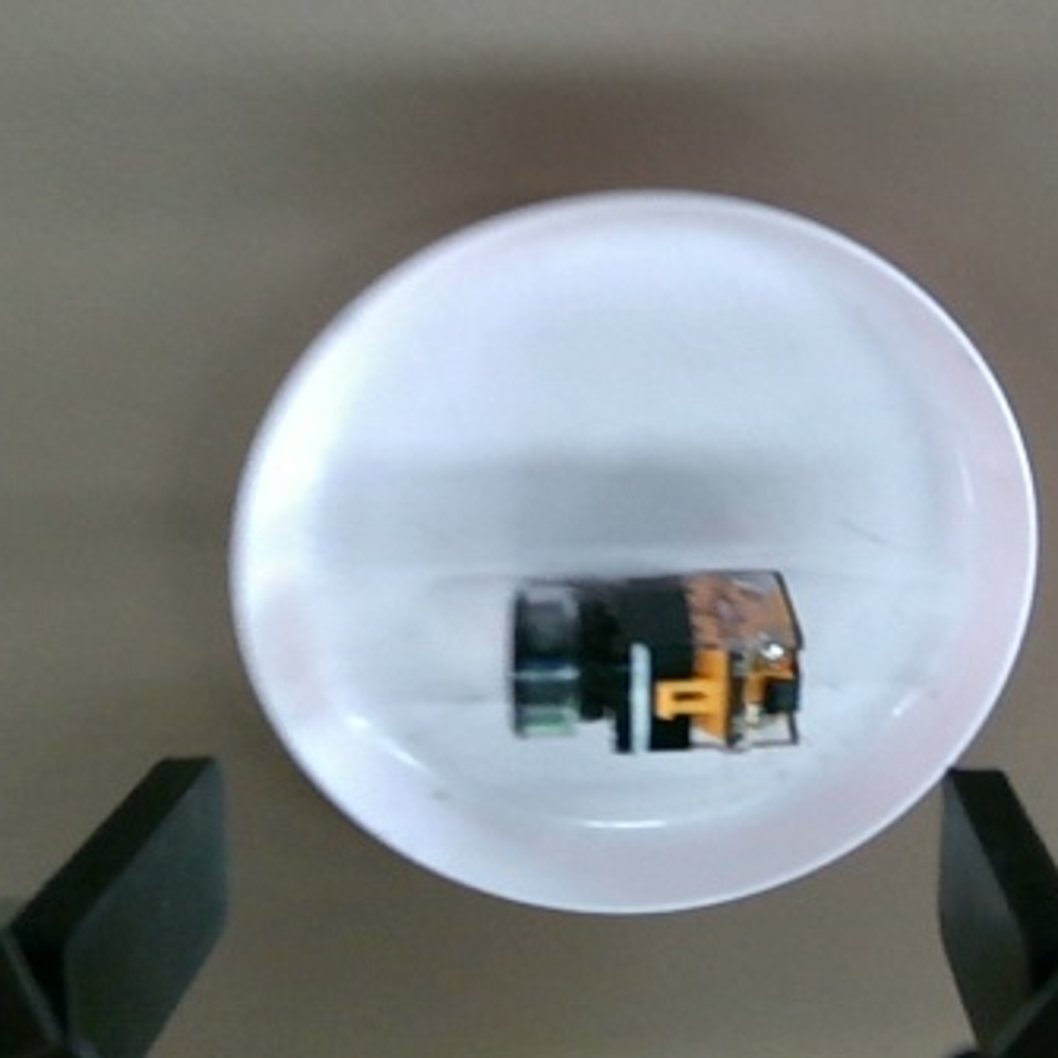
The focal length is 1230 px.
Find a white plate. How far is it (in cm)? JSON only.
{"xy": [607, 386], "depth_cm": 28.1}
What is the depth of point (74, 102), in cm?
25.5
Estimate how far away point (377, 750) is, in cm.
29.8
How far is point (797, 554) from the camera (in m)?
0.301
